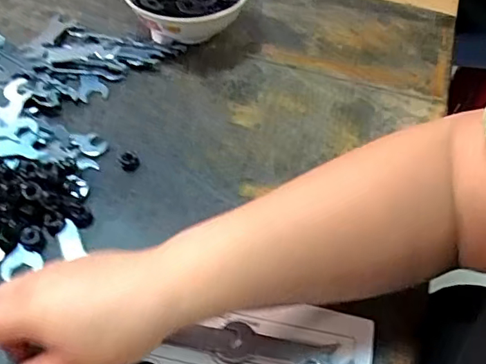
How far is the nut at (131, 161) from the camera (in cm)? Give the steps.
Opposite edges: (119, 161), (140, 161)
Physical size ≈ 1.9 cm
Size in pixels = 140 - 119 = 21 px
Focal length ≈ 520 px
Distance from the camera = focal length · physical size / size in pixels = 520 · 1.9 / 21 = 47.0 cm
